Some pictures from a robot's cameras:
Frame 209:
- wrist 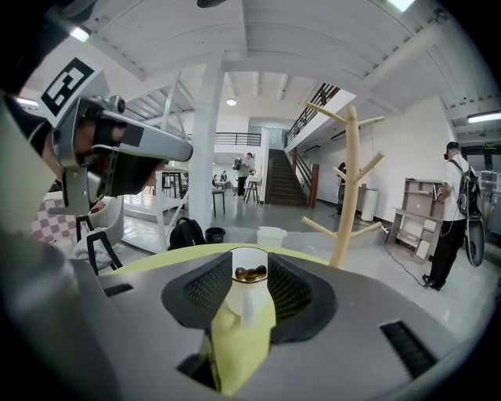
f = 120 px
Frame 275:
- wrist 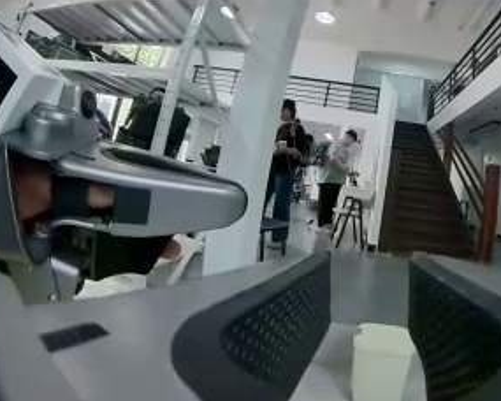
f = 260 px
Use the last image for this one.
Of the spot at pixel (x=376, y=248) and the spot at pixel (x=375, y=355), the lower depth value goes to the spot at pixel (x=375, y=355).
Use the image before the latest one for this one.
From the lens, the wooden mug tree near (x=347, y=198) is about 0.15 m away.
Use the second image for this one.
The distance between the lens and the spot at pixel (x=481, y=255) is 2.68 m.
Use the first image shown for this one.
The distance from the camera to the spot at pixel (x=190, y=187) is 1.33 m.
